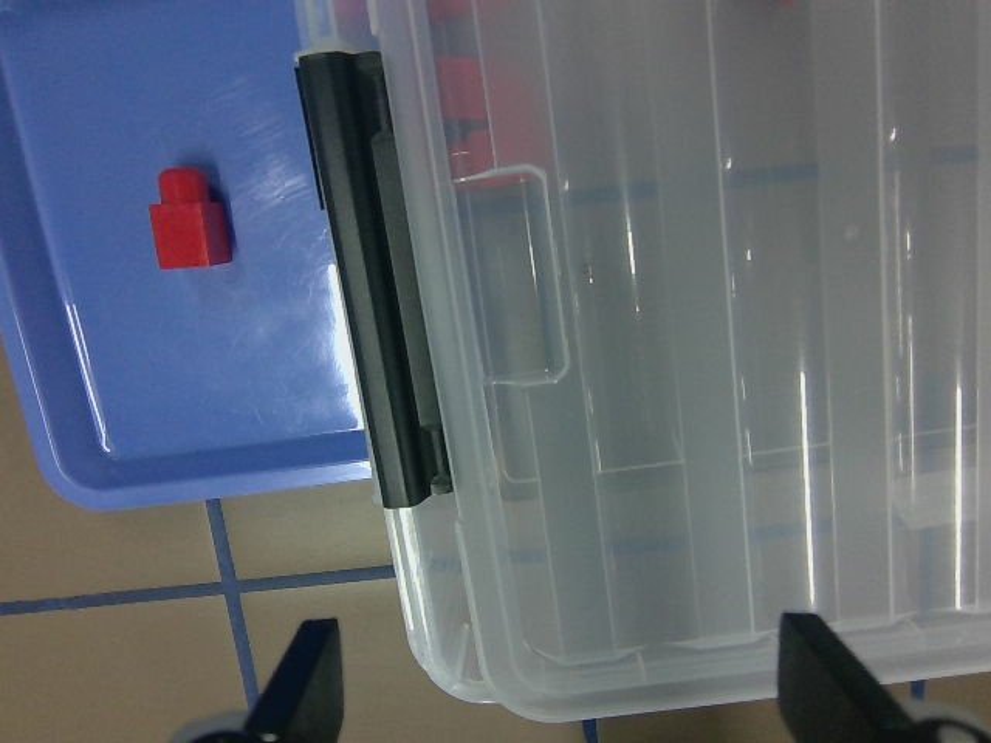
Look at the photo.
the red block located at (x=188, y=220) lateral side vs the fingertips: Left.
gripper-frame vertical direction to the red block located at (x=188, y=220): Up.
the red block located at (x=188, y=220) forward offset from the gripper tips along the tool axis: 10.3 in.
